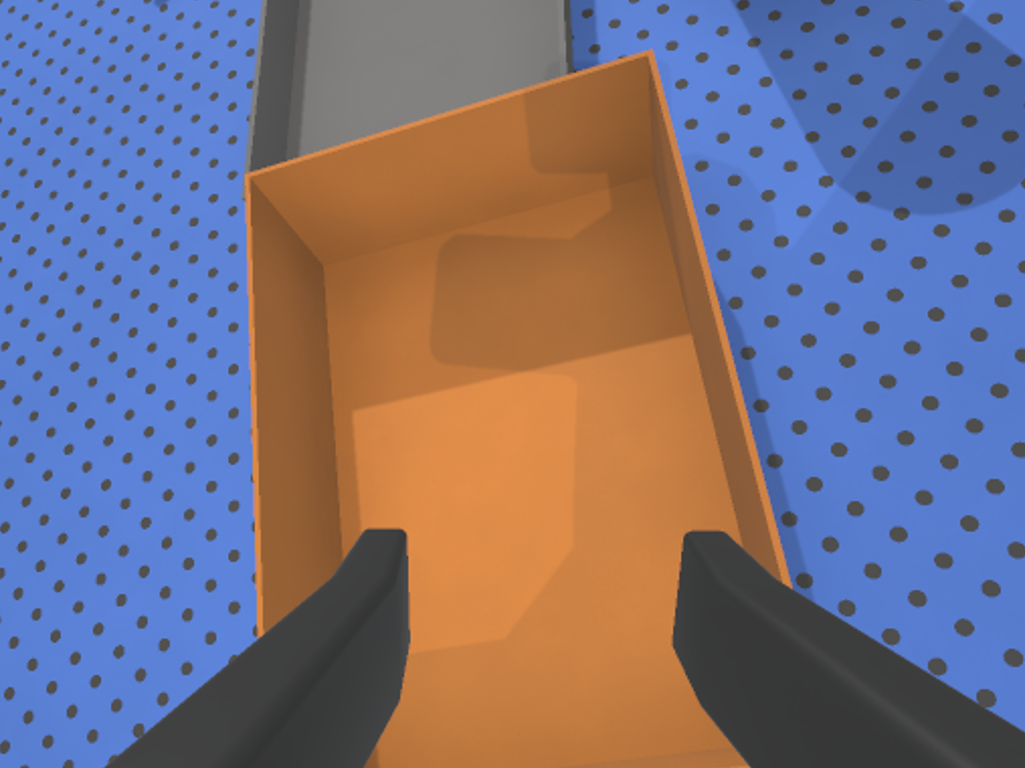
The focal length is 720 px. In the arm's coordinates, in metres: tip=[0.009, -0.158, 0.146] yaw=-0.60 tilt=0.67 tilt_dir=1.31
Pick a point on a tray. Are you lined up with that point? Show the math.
Tray: at (401, 23)
Spot straight below the gripper: (617, 647)
Offset right in the picture ≈ -0.091 m
Offset up in the picture ≈ 0.303 m
Picture right, in the arm's axes = (cos(yaw), sin(yaw)) = (cos(-0.60), sin(-0.60)) = (0.825, -0.565)
Picture up, in the arm's axes = (-sin(yaw), cos(yaw)) = (0.565, 0.825)
Move = offset right × picture right + offset up × picture up = -0.091 × (0.825, -0.565) + 0.303 × (0.565, 0.825) = (0.096, 0.301) m
Target = tip + move = (0.009, -0.158) + (0.096, 0.301) = (0.105, 0.143) m
Length of the move = √(0.096² + 0.301²) = 0.316 m
Lined up (within 0.02 m)? 0.316 ≥ 0.02, so no
